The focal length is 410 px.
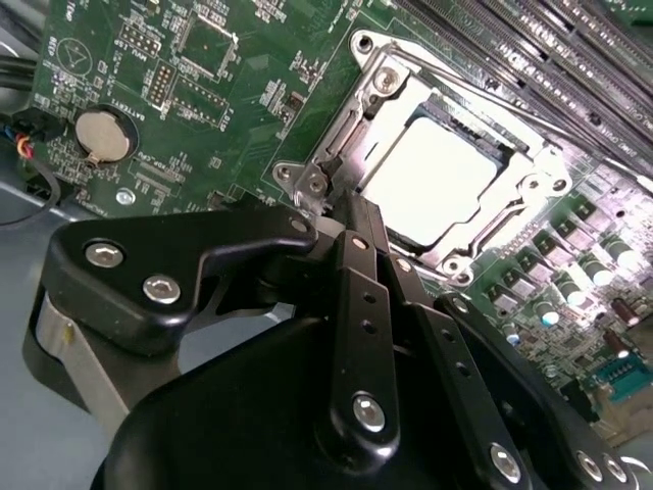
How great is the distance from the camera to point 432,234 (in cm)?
16.6

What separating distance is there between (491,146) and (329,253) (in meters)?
0.079

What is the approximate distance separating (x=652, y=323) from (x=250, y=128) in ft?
0.682

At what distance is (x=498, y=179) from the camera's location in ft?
0.499

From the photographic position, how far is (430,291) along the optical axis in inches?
7.55

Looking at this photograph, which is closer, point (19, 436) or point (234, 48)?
point (234, 48)

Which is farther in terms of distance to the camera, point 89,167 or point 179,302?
point 89,167

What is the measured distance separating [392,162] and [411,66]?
33mm

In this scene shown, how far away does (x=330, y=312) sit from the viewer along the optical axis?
0.088 m

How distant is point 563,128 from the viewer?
0.147 metres

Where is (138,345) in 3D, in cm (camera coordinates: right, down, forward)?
(-3.2, 1.8, 6.9)

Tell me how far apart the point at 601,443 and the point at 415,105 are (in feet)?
0.354

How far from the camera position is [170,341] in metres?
0.071

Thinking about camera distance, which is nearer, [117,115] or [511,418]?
[511,418]

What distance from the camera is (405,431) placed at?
71 millimetres

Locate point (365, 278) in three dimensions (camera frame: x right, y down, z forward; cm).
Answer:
(1.0, 0.9, 9.9)

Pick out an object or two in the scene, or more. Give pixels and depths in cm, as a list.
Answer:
- cpu [440,189]: 15.4 cm
- coin battery [102,135]: 15.1 cm
- motherboard socket [337,154]: 15.1 cm

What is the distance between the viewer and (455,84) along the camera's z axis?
139 millimetres
